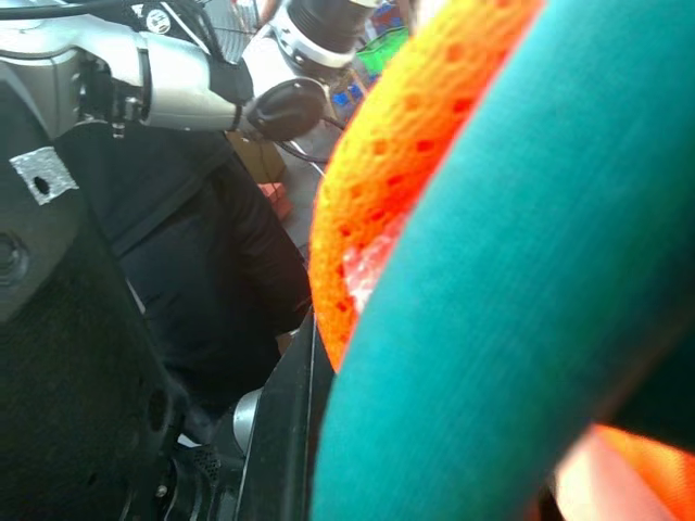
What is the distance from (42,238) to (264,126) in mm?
210

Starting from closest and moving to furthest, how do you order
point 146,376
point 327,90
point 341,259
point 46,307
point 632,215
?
1. point 632,215
2. point 341,259
3. point 46,307
4. point 146,376
5. point 327,90

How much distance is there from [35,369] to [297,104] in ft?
0.85

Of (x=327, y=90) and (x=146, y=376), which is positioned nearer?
(x=146, y=376)

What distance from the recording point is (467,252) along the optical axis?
51 millimetres

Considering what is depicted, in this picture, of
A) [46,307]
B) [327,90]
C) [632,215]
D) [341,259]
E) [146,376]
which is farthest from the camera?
[327,90]

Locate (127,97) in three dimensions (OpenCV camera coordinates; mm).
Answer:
(-145, -110, 289)

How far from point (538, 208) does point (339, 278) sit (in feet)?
0.11

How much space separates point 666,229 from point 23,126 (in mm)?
248

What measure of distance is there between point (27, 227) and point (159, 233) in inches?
13.68

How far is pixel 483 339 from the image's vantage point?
50 mm

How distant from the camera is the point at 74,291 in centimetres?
20.5

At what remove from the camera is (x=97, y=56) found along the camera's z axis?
0.886 ft

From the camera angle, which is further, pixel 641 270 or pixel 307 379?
pixel 307 379

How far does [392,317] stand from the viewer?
0.06 meters

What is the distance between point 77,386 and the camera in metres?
0.21

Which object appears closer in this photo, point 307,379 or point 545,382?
point 545,382

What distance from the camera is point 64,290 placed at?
19.8 cm

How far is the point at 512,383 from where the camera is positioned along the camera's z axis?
0.160 ft

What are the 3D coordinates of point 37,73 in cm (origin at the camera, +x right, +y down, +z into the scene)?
(-16.7, -10.2, 23.3)

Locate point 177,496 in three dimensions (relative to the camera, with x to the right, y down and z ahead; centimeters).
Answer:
(-11.4, 16.6, 29.6)

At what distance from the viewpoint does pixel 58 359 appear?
0.20m

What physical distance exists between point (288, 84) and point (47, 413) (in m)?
0.27
